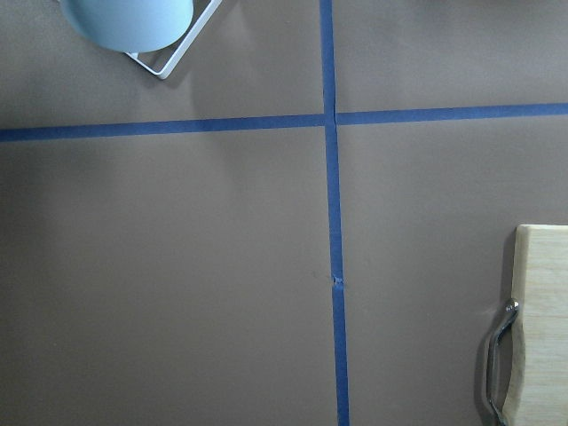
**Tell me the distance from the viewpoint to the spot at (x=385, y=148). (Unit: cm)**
Estimated at 33.9 cm.

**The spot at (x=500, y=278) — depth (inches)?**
About 13.6 in from the camera.

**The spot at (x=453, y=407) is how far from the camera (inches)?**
About 13.9 in from the camera.

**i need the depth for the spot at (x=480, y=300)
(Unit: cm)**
The spot at (x=480, y=300) sits about 34.7 cm away.

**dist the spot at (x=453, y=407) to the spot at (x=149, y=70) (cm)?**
They're about 37.4 cm apart.

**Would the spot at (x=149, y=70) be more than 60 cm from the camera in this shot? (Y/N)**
N

